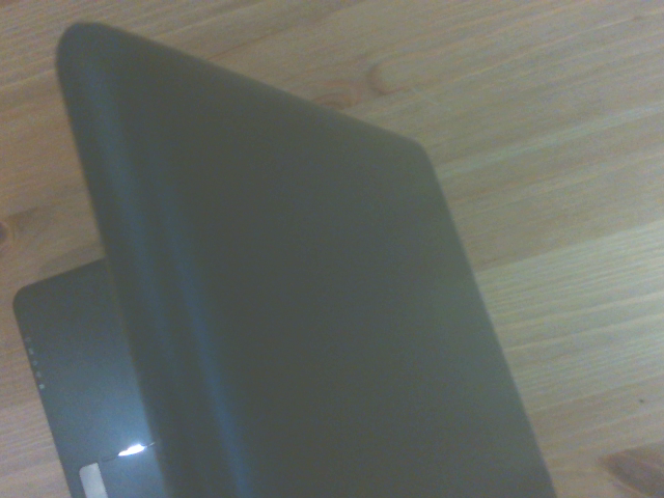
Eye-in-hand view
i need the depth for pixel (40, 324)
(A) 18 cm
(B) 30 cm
B

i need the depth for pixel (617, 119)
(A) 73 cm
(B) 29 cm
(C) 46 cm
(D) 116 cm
B

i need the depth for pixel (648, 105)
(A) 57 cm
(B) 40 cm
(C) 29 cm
C

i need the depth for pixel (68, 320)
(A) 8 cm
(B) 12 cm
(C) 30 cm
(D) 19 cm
C

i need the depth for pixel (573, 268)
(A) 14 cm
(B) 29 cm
B

